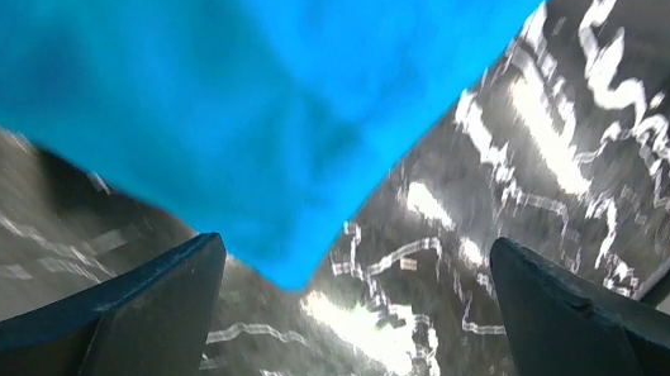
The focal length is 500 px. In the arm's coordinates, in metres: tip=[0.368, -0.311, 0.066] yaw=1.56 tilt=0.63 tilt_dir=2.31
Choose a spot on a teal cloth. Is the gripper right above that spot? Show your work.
Teal cloth: pixel (236, 46)
Spot straight below the gripper: (311, 198)
Offset right in the image ≈ -0.020 m
Offset up in the image ≈ 0.054 m
Image right, in the arm's axes = (cos(yaw), sin(yaw)) = (cos(1.56), sin(1.56)) = (0.011, 1.000)
Image up, in the arm's axes = (-sin(yaw), cos(yaw)) = (-1.000, 0.011)
Move = offset right · image right + offset up · image up = -0.020 · (0.011, 1.000) + 0.054 · (-1.000, 0.011) = (-0.054, -0.019) m
Goal = tip + move = (0.368, -0.311) + (-0.054, -0.019) = (0.314, -0.330) m
Length of the move = √((-0.054)² + (-0.019)²) = 0.057 m
Lined up (within 0.02 m)? 0.057 ≥ 0.02, so no
